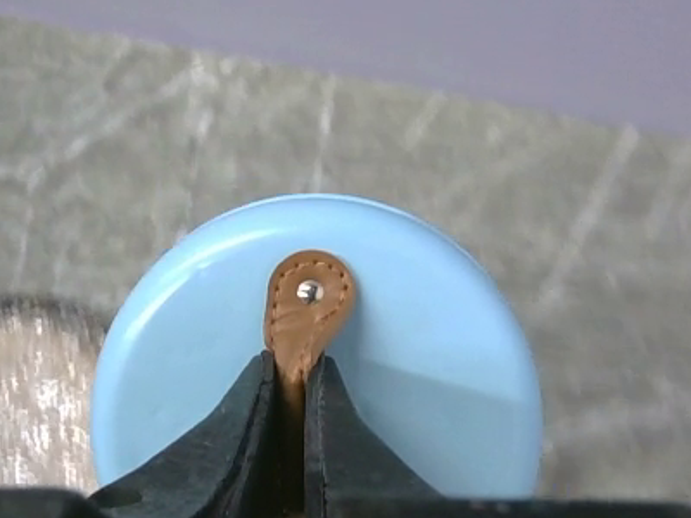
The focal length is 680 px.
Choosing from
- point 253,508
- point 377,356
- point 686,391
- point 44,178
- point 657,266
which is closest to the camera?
point 253,508

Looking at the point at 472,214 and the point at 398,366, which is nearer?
the point at 398,366

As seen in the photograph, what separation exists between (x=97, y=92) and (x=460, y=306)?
51.3cm

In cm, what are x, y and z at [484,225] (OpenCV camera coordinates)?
(10.2, -2.5, 50.7)

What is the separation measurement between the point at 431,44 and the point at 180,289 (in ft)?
1.387

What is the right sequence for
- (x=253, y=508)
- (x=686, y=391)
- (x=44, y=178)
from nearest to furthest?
(x=253, y=508)
(x=686, y=391)
(x=44, y=178)

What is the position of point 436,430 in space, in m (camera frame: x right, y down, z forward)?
(0.020, 0.038, 0.151)

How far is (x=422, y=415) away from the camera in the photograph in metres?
0.151

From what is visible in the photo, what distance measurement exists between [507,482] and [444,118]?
1.415 ft

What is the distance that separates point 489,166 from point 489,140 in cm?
2.4

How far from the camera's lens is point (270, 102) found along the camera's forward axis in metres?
0.564

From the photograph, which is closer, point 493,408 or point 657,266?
point 493,408

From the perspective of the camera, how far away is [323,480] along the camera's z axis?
0.258ft

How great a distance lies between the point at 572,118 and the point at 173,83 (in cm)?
32.8

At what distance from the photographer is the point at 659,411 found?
445 mm

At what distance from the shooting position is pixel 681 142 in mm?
527

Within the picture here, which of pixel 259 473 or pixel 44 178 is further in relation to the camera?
pixel 44 178

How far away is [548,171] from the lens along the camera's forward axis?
52.4 cm

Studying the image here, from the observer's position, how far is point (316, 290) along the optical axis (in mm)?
146

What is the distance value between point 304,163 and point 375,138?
5.9 cm

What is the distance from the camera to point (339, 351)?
0.151 m

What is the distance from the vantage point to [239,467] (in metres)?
0.084

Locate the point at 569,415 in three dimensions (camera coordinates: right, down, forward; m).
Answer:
(0.146, 0.103, 0.447)
